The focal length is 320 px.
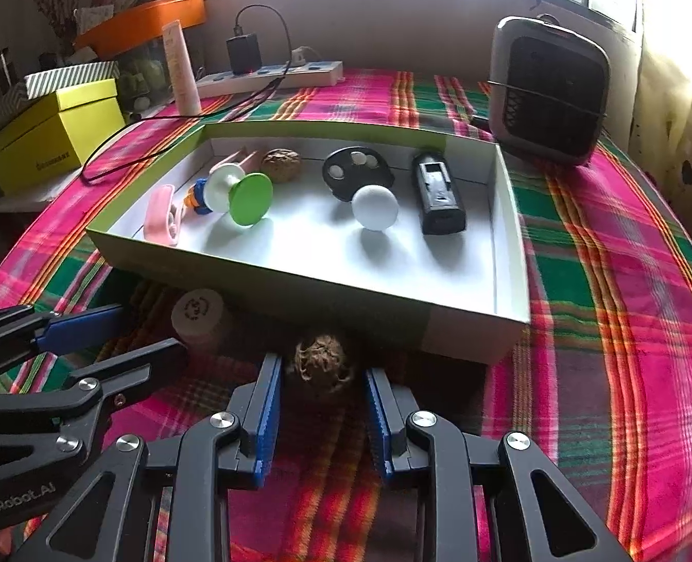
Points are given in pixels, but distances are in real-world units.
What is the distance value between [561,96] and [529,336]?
0.713 ft

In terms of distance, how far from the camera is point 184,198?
0.198m

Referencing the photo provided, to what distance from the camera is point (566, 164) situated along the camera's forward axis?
9.40 inches

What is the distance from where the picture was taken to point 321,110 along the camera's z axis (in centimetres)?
31.5

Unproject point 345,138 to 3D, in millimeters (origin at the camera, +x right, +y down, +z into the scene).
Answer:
(1, -104, 216)

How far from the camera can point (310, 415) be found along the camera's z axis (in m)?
0.118

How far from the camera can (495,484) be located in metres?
0.065

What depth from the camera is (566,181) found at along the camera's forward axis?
224 mm

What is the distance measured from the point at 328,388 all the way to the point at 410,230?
0.111 meters

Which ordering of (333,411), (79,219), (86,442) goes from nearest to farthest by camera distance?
(86,442), (333,411), (79,219)

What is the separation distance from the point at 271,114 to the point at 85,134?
0.973ft

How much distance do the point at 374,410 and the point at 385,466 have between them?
2.1 centimetres

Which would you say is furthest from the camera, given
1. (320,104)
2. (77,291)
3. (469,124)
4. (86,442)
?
(320,104)

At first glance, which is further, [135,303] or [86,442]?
[135,303]

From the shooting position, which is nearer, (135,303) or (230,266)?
(230,266)

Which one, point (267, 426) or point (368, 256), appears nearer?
point (267, 426)

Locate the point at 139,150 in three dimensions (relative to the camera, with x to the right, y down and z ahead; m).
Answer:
(-0.246, -0.160, 0.301)

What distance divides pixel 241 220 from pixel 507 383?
167 mm

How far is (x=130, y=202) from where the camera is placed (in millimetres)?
179

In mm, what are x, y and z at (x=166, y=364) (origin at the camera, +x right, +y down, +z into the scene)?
(-70, 33, 108)

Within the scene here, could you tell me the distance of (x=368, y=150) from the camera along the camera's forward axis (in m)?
0.200

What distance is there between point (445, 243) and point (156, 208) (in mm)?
176

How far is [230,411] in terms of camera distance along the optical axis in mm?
81
